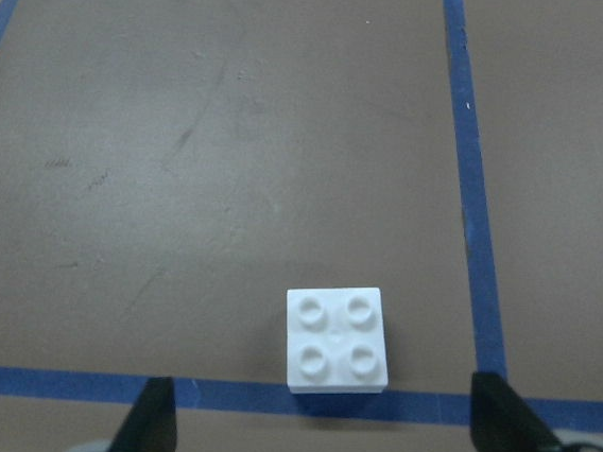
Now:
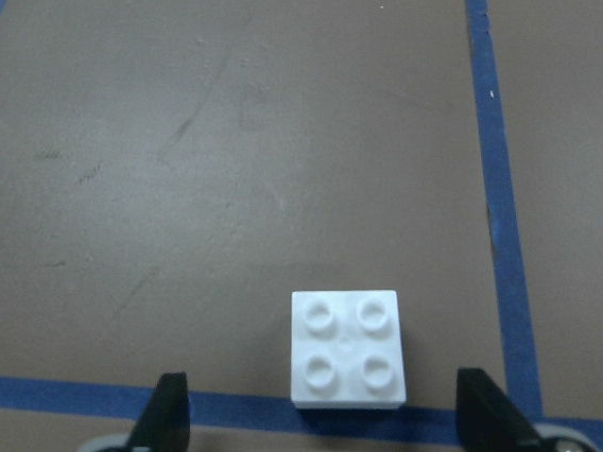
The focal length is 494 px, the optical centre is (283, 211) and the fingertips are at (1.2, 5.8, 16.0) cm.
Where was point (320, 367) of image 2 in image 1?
[313, 356]
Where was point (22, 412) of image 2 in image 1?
[44, 400]
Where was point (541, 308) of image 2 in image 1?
[510, 302]
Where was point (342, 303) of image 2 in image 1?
[332, 300]
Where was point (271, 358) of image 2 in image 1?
[268, 348]
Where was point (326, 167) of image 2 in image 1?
[317, 174]
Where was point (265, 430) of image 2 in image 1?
[264, 412]
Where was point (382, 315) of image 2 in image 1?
[367, 310]
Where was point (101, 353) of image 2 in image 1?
[114, 346]
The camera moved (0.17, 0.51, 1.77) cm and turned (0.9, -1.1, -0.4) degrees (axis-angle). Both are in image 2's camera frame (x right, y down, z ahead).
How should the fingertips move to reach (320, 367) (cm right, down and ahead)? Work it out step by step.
In image 1: (313, 356)
Lens distortion: small
With the camera's turn undone = (313, 356) rotated by (-0.9, 1.1, 0.4) degrees = (322, 365)
Disparity in x = 322 − 320 = 2 px, too small to triangulate
Depth by eye ≈ 14.0 cm
Right of the camera = (x − centre x) × depth / focal length = (320 − 283) × 14.0 / 494 = 1.0 cm
Down from the camera = (y − centre y) × depth / focal length = (367 − 211) × 14.0 / 494 = 4.4 cm
Offset = (right, down, depth) − fingertips = (1.0, 4.4, 14.0) − (1.2, 5.8, 16.0) = (-0.2, -1.4, -2.0) cm
Is that point where the fingertips would close? maybe
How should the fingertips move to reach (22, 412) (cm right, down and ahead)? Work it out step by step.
In image 1: (44, 400)
Lens distortion: small
With the camera's turn undone = (44, 400) rotated by (-0.9, 1.1, 0.4) degrees = (53, 406)
Disparity in x = 53 − 22 = 31 px
Pixels from centre = 53 − 283 = -230 px
Depth = (focal length × move right − pixels from centre × move ahead) / disparity = (494 × 0.17 − (-230) × 1.77) / 31 = (83.98 − (-407.1)) / 31 = 491.08 / 31 = 15.8 cm
Right of the camera = (x − centre x) × depth / focal length = (22 − 283) × 15.8 / 494 = -8.3 cm
Down from the camera = (y − centre y) × depth / focal length = (412 − 211) × 15.8 / 494 = 6.4 cm
Offset = (right, down, depth) − fingertips = (-8.3, 6.4, 15.8) − (1.2, 5.8, 16.0) = (-9.5, 0.6, -0.2) cm
Is that point where the fingertips would close? no
